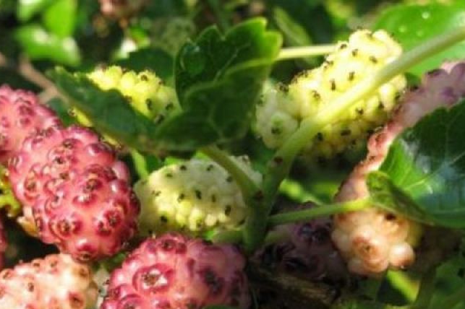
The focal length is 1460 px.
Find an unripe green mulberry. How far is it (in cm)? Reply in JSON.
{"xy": [325, 89], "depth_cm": 20.2}
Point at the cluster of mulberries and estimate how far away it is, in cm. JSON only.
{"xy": [156, 307], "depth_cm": 19.4}
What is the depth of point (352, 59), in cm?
20.1
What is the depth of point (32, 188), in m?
0.21
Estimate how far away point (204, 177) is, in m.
0.21
